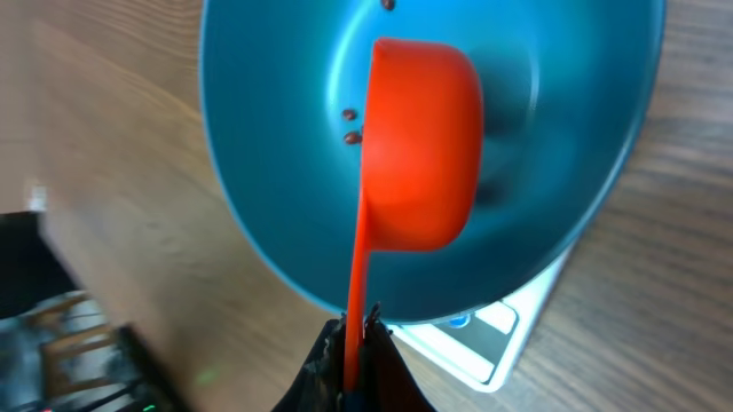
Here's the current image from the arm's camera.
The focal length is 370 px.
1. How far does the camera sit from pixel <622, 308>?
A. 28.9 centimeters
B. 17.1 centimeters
B
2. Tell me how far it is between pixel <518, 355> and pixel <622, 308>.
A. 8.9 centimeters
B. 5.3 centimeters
B
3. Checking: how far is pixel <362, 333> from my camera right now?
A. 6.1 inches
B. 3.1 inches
B
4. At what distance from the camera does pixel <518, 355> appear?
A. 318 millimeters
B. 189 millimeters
B
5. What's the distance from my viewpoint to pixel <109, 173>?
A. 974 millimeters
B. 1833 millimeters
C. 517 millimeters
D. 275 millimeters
C
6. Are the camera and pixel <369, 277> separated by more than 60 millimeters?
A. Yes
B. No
A
